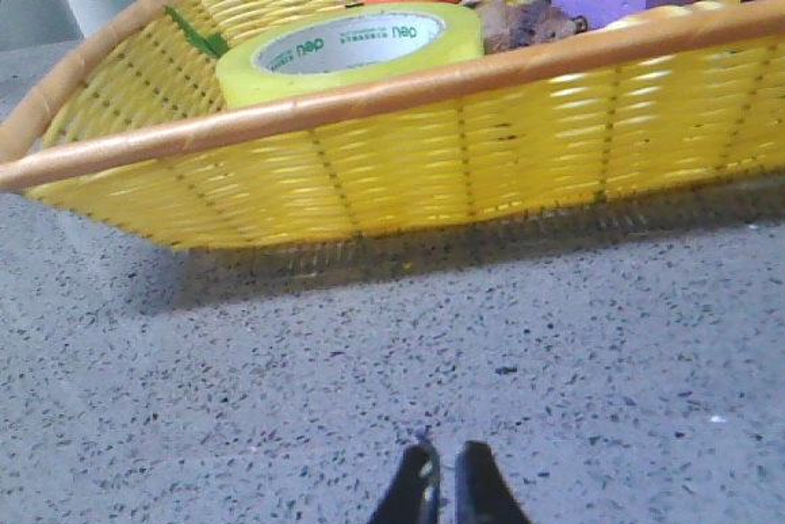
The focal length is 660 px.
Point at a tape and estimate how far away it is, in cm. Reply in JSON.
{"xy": [376, 41], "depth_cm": 31.2}
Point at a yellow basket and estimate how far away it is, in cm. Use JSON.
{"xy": [745, 88], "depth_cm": 19.4}
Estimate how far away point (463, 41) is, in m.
0.25
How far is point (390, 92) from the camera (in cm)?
18.1
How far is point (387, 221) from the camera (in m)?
0.24
